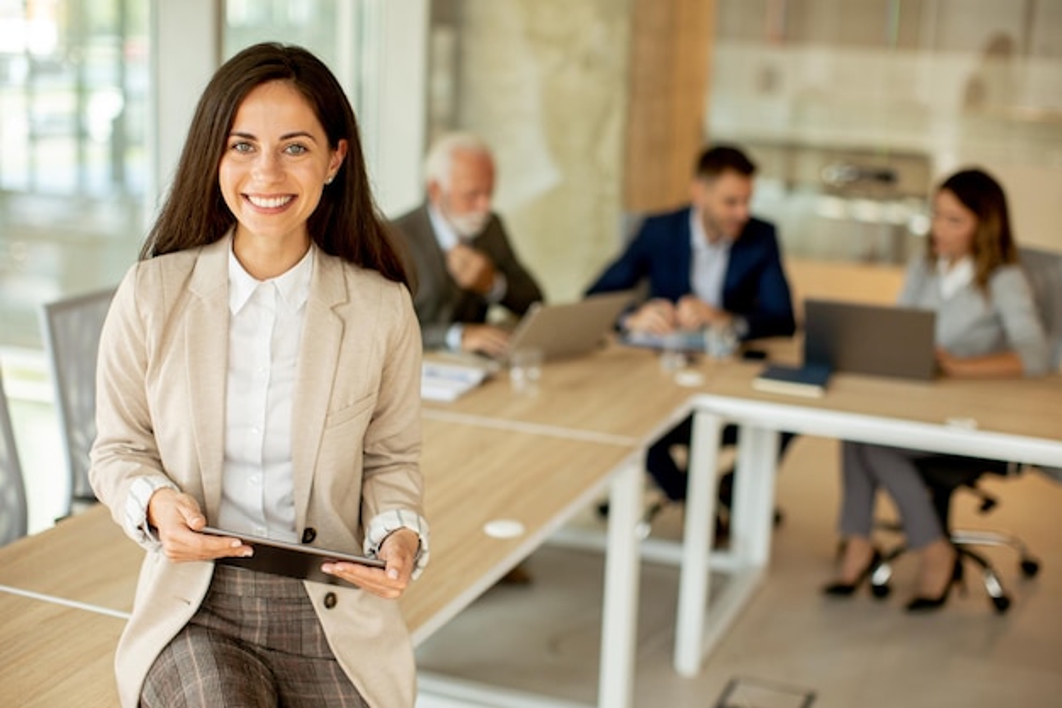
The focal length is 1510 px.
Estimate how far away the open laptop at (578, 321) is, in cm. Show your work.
Endpoints: (507, 352), (632, 292)
Real size ≈ 39.5 cm
Size in pixels = √((632 - 507)² + (352 - 292)²) = 139 px
Distance = focal length × real size / size in pixels = 1510 × 39.5 / 139 = 429.1 cm
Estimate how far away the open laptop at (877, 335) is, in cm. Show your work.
Endpoints: (804, 333), (934, 346)
Real size ≈ 37.5 cm
Size in pixels = √((934 - 804)² + (346 - 333)²) = 131 px
Distance = focal length × real size / size in pixels = 1510 × 37.5 / 131 = 432.3 cm
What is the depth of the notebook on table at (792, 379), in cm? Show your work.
Endpoints: (755, 377), (827, 384)
Real size ≈ 20.0 cm
Size in pixels = √((827 - 755)² + (384 - 377)²) = 72 px
Distance = focal length × real size / size in pixels = 1510 × 20.0 / 72 = 419.4 cm
